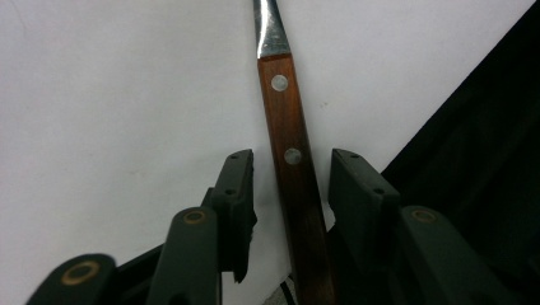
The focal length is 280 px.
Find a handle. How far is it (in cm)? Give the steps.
Pixel: (293, 191)
Endpoints: (278, 183), (314, 177)
Size in the image = √((314 - 278)² + (183 - 177)²) = 36 px
Actual size ≈ 1.2 cm
Distance = focal length · actual size / size in the image = 280 · 1.2 / 36 = 9.3 cm
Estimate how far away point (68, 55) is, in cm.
10.9
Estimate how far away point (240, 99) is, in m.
0.109
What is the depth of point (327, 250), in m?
0.091
